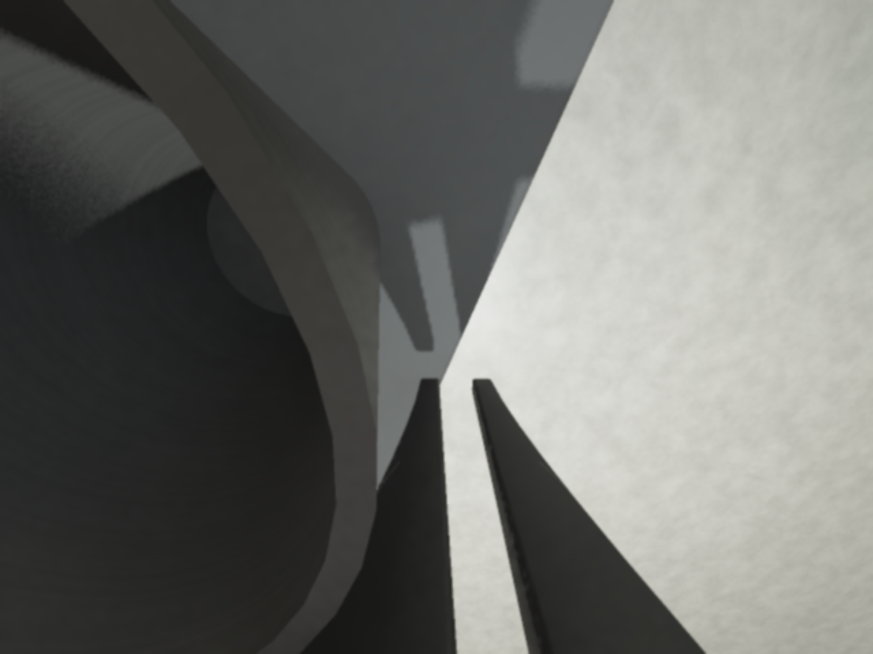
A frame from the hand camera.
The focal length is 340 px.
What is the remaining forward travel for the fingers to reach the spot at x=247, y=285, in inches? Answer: 0.3 in
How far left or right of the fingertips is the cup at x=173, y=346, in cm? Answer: Left by 7.2 cm
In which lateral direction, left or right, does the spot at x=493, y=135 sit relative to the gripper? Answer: Right
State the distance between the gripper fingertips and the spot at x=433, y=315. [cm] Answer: 2.6 cm
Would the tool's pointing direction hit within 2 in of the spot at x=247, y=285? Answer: No
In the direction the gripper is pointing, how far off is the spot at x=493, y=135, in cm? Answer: 1.1 cm
